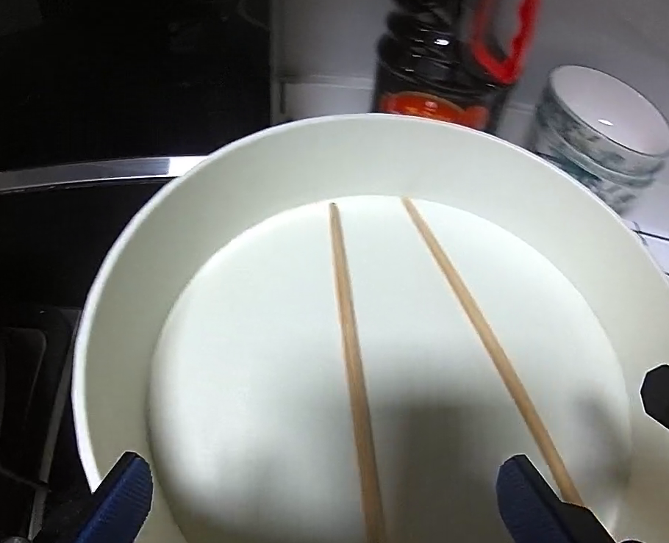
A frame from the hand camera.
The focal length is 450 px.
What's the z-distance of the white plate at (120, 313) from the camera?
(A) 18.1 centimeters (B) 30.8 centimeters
A
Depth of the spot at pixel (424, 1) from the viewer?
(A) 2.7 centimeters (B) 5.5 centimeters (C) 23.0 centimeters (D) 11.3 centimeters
C
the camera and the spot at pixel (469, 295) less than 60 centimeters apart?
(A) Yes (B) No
A
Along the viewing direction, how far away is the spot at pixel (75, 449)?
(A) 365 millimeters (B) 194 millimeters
B
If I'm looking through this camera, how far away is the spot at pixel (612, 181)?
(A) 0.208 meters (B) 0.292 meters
B
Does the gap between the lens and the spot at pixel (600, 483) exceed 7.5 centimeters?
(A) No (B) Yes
B
